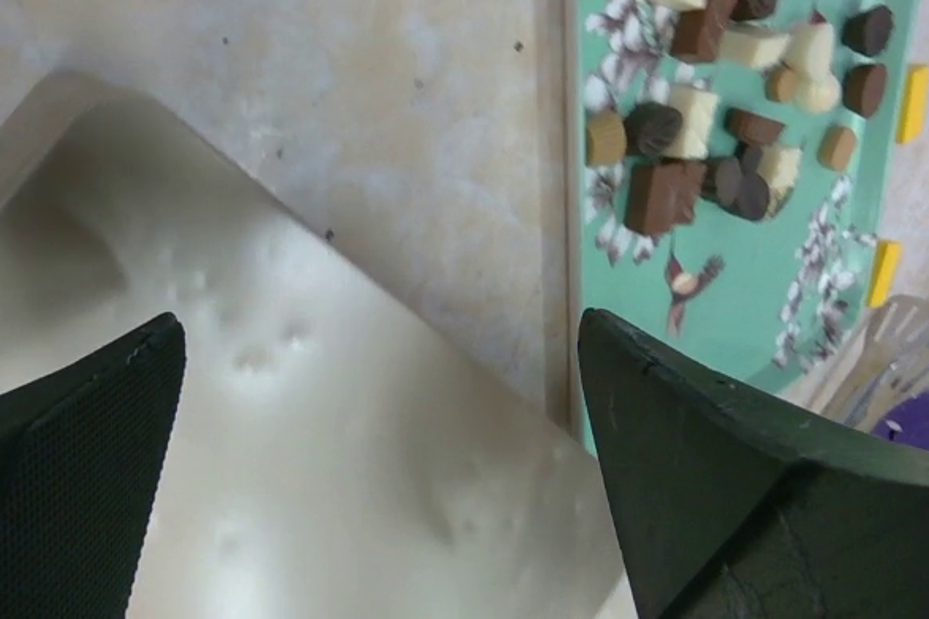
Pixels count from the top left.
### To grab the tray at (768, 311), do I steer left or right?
Right.

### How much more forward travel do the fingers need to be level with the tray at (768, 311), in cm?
18.4 centimetres.

